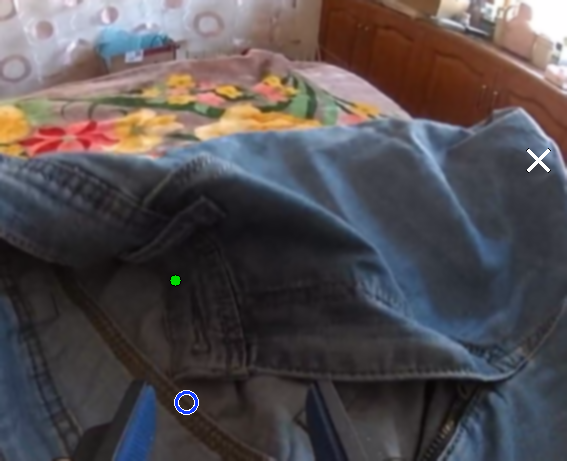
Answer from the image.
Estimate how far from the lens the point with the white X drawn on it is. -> about 23 cm
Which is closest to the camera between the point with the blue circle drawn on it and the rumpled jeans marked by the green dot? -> the point with the blue circle drawn on it
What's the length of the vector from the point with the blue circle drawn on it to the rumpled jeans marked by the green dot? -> about 5 cm
